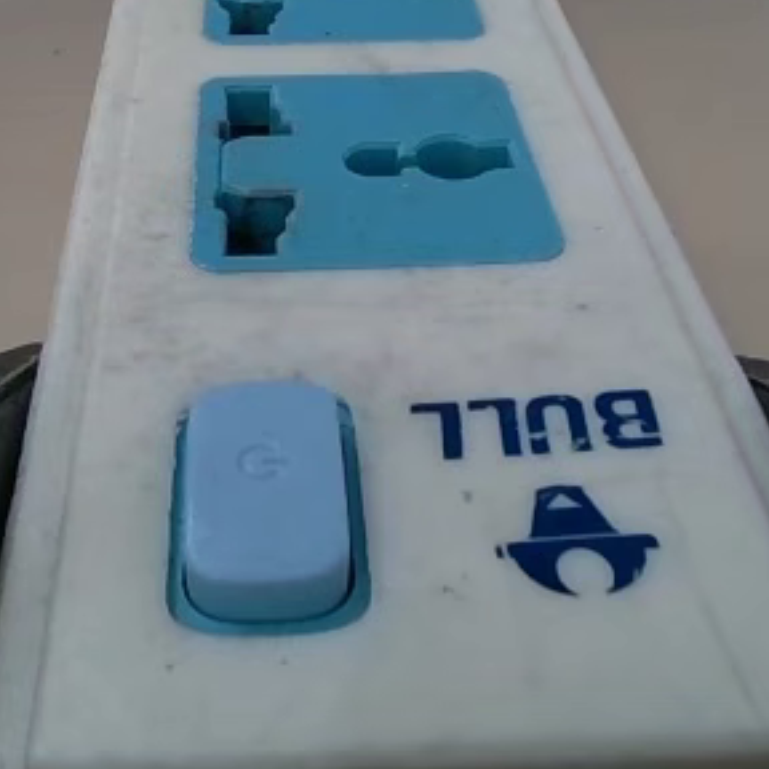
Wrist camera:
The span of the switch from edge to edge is 0.011 meters.
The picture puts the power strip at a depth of 0.070 meters.
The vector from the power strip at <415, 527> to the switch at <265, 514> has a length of 0.010 meters.
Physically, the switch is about 0.016 meters in length.
